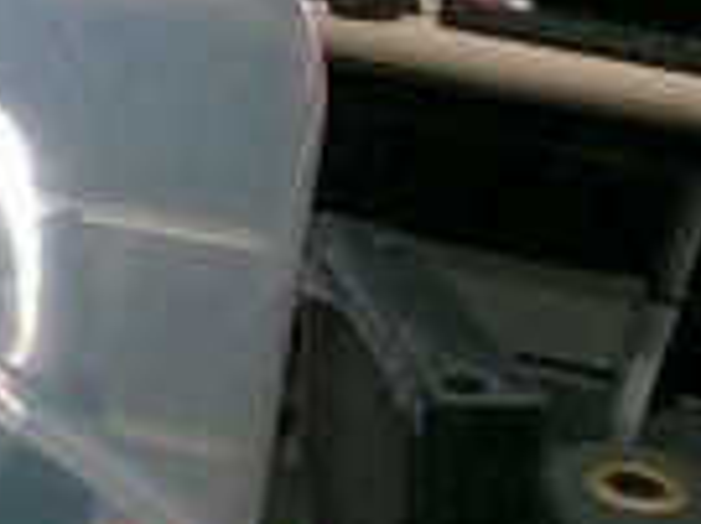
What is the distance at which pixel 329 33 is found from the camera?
1.24 metres

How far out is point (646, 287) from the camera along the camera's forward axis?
1.75 metres

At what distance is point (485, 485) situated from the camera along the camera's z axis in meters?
0.07

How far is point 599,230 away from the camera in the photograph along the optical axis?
2146mm

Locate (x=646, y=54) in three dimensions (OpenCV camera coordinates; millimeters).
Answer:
(332, -243, 1406)

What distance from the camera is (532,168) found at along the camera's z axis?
82.43 inches

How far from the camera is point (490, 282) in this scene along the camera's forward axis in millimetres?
1786

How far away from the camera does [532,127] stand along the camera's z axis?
1174mm

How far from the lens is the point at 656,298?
5.689ft

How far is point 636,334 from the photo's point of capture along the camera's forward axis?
1.77 metres
